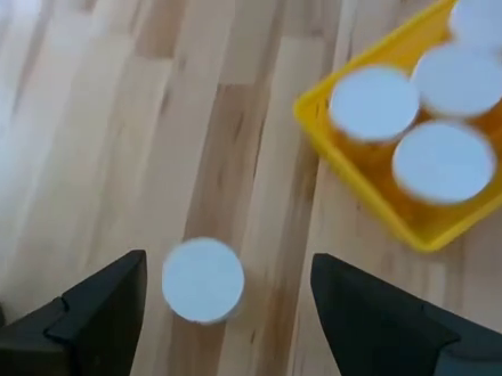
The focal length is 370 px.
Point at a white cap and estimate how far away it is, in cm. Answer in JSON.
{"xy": [202, 266], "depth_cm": 20.0}
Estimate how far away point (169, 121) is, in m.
0.301
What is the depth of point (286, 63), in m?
0.296
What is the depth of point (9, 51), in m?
0.352
